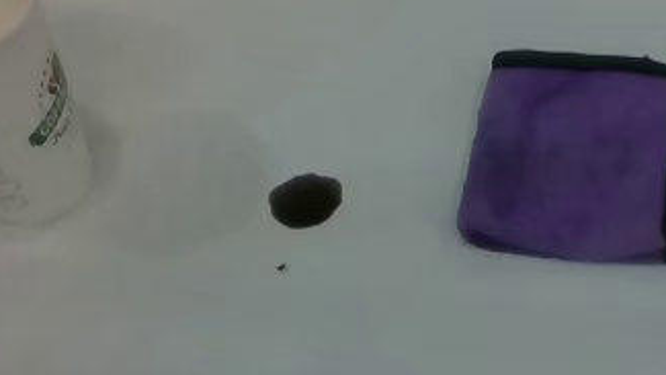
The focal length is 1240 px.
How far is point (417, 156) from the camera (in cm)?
61.9
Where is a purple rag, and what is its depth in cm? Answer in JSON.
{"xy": [591, 158], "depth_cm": 59.9}
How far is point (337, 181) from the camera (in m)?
0.61
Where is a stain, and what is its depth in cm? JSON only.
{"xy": [304, 201], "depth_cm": 60.9}
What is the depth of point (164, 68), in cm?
66.4
